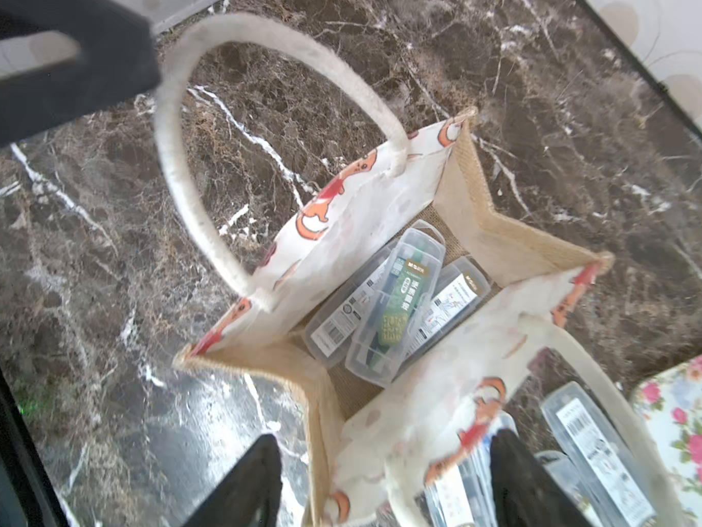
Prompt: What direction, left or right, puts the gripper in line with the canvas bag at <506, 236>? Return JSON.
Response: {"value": "right"}

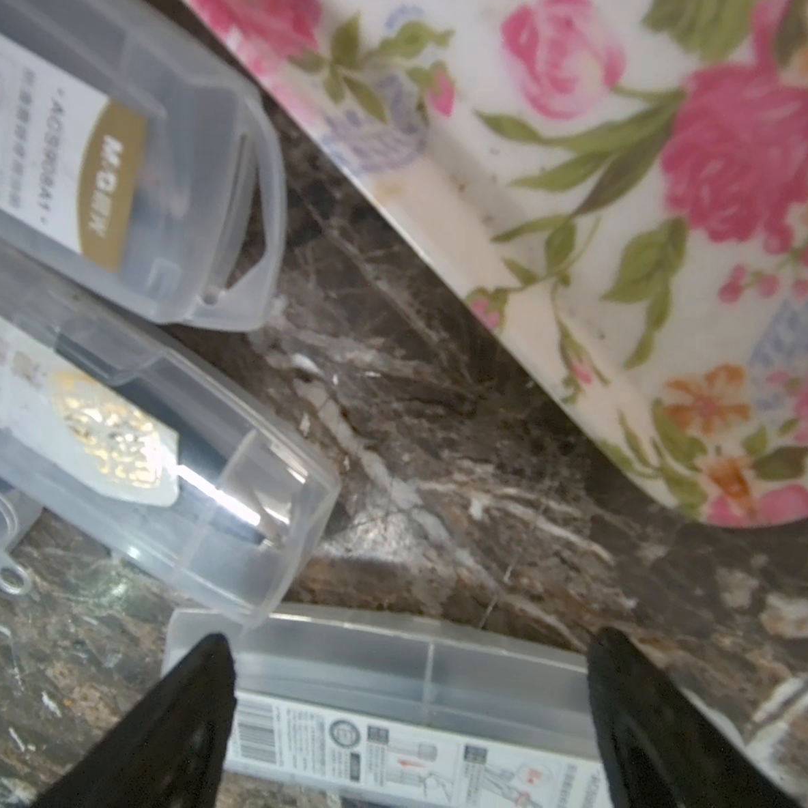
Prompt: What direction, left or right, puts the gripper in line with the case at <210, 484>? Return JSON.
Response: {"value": "left"}

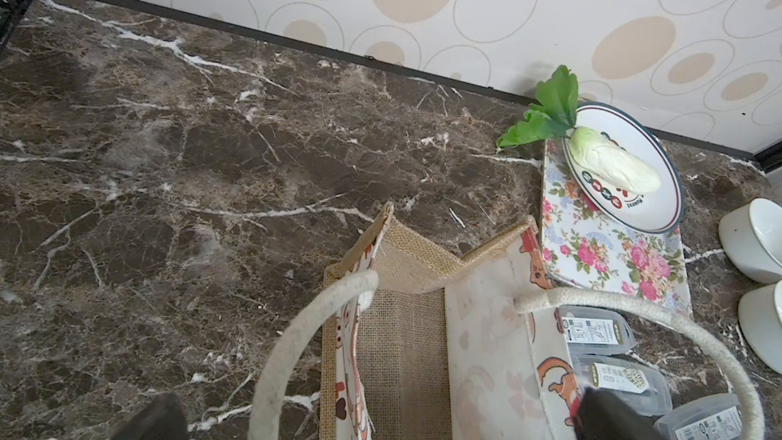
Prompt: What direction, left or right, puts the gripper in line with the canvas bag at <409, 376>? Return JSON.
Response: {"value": "right"}

